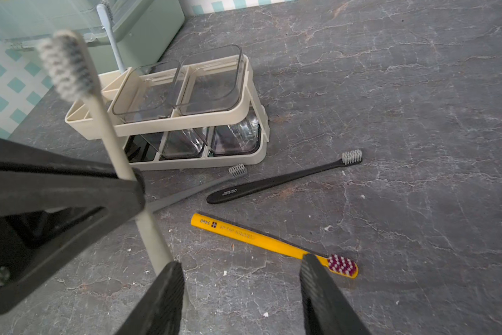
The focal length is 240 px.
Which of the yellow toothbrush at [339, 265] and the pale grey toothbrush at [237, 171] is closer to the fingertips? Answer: closer: the yellow toothbrush
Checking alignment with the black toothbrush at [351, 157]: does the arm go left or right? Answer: Right for the black toothbrush at [351, 157].
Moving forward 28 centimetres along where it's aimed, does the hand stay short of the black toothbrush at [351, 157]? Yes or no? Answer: no
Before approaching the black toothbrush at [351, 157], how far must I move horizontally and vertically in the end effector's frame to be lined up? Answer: The alignment correction needed for the black toothbrush at [351, 157] in gripper coordinates is 12.2 centimetres to the right and 4.2 centimetres down.
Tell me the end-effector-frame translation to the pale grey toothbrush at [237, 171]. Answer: You'd move 0.2 centimetres to the left, 7.6 centimetres down and 19.2 centimetres forward.
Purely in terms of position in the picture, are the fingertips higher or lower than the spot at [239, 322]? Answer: The fingertips are higher in the picture.
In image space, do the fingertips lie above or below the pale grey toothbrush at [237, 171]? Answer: The fingertips appear below the pale grey toothbrush at [237, 171] in the photo.
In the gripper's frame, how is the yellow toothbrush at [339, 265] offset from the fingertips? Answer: The TCP reaches the yellow toothbrush at [339, 265] after a tool-frame translation of 8.9 centimetres to the right, 9.7 centimetres down and 8.3 centimetres forward.
